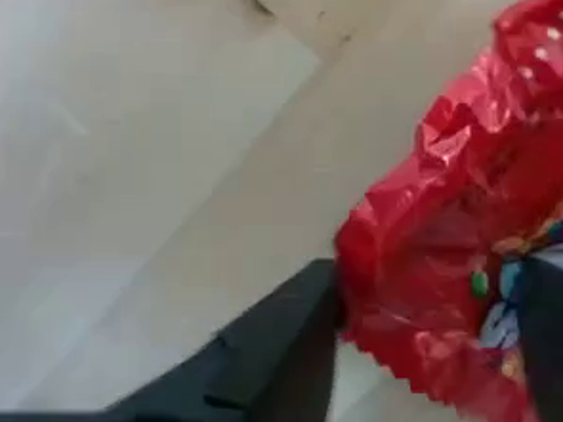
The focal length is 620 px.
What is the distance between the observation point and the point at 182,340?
0.097m

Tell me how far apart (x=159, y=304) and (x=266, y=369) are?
3.1 cm

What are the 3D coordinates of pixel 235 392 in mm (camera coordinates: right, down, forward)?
(-4, 18, 64)

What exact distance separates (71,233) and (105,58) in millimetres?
26

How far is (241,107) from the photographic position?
0.083 m

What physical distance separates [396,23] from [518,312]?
0.163 feet

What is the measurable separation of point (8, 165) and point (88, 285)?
20mm

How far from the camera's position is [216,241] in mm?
90

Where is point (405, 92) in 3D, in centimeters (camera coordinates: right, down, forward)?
(1.6, -1.6, 7.9)

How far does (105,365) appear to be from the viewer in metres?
0.100

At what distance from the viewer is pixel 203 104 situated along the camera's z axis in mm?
83

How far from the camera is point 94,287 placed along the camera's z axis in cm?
9.5

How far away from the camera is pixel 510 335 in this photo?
10.0cm

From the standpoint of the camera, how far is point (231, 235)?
9.0 cm

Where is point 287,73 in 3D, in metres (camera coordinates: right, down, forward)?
(0.001, -0.018, 0.080)

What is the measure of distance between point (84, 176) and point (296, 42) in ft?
0.113

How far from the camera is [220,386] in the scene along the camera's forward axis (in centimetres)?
6.5

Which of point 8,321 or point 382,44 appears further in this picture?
point 8,321
